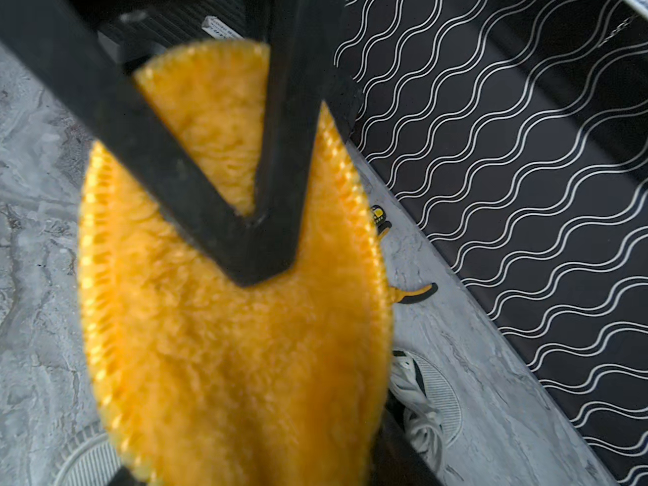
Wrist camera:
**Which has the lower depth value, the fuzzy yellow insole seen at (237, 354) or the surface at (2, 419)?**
fuzzy yellow insole seen at (237, 354)

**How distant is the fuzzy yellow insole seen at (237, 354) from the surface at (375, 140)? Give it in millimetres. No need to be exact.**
560

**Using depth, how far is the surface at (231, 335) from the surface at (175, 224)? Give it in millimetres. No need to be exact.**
27

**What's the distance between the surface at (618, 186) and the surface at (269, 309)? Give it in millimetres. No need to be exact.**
499

